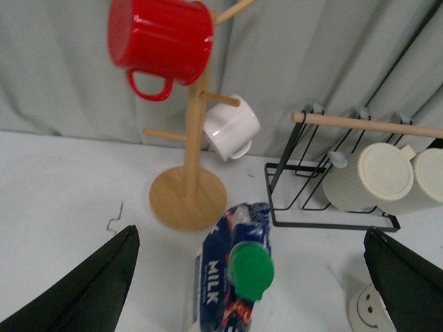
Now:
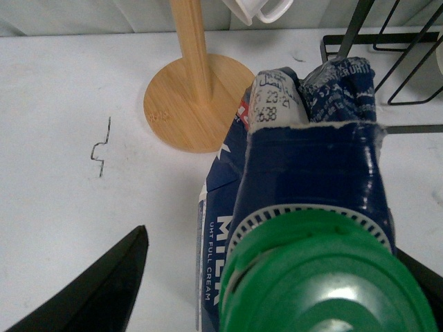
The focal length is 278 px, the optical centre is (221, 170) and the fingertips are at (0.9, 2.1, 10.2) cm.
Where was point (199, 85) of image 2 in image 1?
[189, 188]
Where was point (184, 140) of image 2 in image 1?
[175, 221]
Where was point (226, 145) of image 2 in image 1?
[217, 227]
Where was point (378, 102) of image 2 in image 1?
[298, 207]
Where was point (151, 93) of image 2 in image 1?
[155, 188]
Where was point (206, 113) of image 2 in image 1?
[191, 205]
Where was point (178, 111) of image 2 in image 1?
[172, 202]
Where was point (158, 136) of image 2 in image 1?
[158, 217]
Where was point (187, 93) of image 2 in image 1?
[178, 191]
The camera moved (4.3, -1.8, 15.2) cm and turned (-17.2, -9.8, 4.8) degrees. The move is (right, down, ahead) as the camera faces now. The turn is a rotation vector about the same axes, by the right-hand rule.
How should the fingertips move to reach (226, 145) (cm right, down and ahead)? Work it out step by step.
Match in image 1: (217, 227)
Lens distortion: small
Corrected for the turn = (217, 227) rotated by (17.2, 9.8, -4.8) degrees = (266, 141)
Shift in x = 266 - 226 = 40 px
Pixels from centre = 266 - 221 = 45 px
Depth = (focal length · move right - pixels from centre · move ahead) / shift = (278 · 4.3 - 45 · 15.2) / 40 = (1195.4 - 684) / 40 = 511.4 / 40 = 12.8 cm
Right of the camera = (x - centre x) · depth / focal length = (226 - 221) · 12.8 / 278 = 0.2 cm
Down from the camera = (y - centre y) · depth / focal length = (145 - 170) · 12.8 / 278 = -1.2 cm
Offset = (right, down, depth) - fingertips = (0.2, -1.2, 12.8) - (0.9, 2.1, 10.2) = (-0.7, -3.3, 2.6) cm
Between the fingers? no
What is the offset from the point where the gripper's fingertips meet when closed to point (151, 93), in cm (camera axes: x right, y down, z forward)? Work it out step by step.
Match in image 1: (155, 188)
Lens distortion: small
Corrected for the turn = (155, 188) rotated by (17.2, 9.8, -4.8) degrees = (201, 107)
Shift in x = 201 - 151 = 50 px
Pixels from centre = 201 - 221 = -20 px
Depth = (focal length · move right - pixels from centre · move ahead) / shift = (278 · 4.3 - (-20) · 15.2) / 50 = (1195.4 - (-304)) / 50 = 1499.4 / 50 = 30.0 cm
Right of the camera = (x - centre x) · depth / focal length = (151 - 221) · 30.0 / 278 = -7.6 cm
Down from the camera = (y - centre y) · depth / focal length = (93 - 170) · 30.0 / 278 = -8.3 cm
Offset = (right, down, depth) - fingertips = (-7.6, -8.3, 30.0) - (0.9, 2.1, 10.2) = (-8.5, -10.4, 19.8) cm
Between the fingers? no
